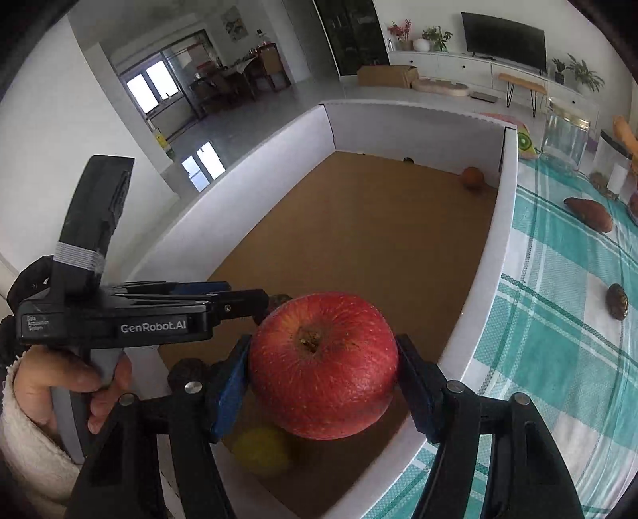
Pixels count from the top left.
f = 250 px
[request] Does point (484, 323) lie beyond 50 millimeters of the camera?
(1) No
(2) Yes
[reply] 2
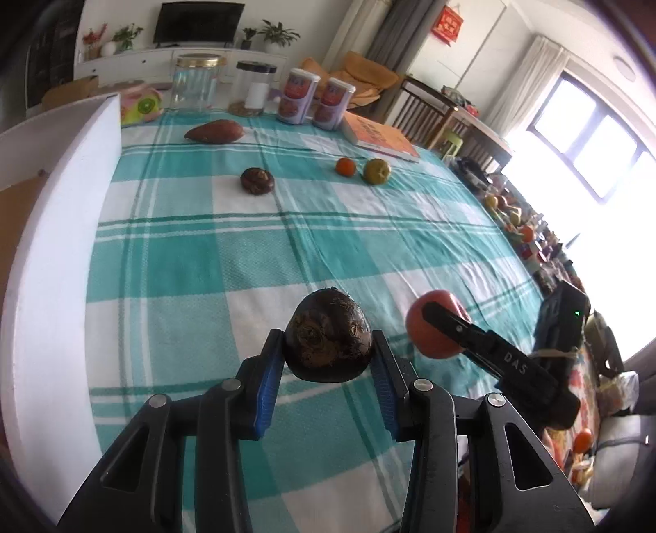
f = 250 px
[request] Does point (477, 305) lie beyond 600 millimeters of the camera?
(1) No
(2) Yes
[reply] 1
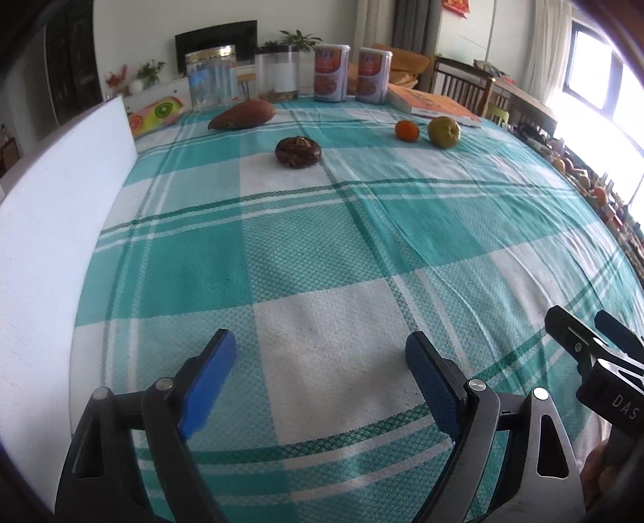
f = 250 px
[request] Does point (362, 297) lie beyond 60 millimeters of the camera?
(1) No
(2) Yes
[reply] 2
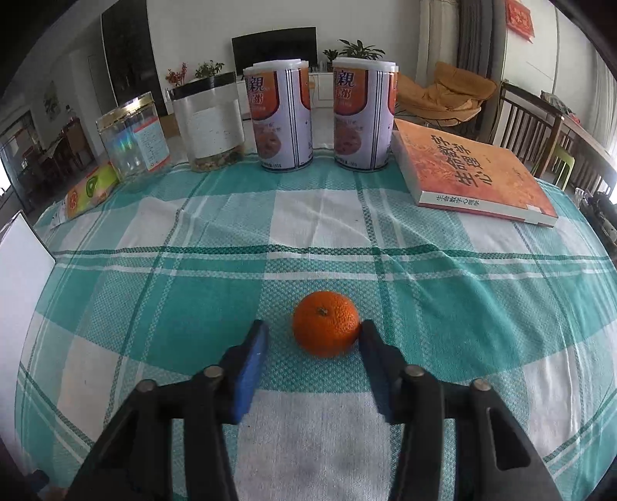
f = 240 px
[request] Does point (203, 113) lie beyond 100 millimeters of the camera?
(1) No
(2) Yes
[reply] 2
